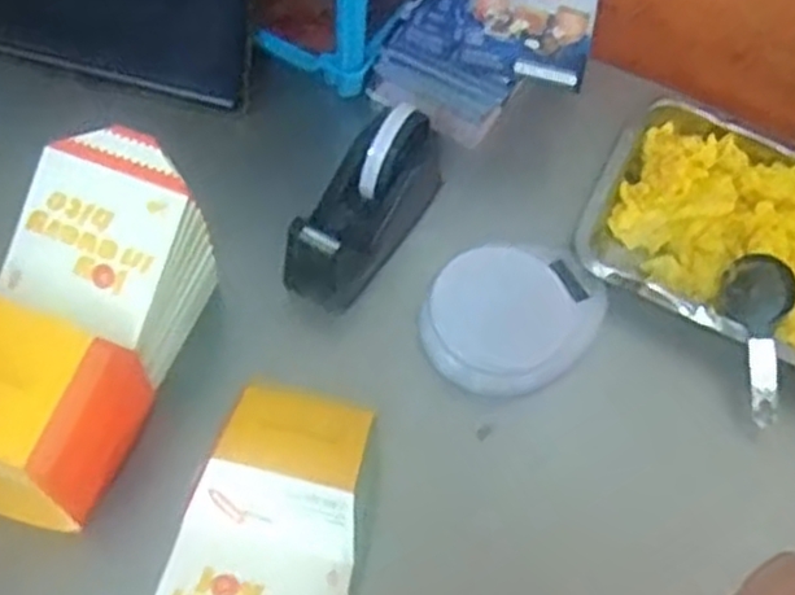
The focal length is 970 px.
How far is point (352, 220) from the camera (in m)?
0.743
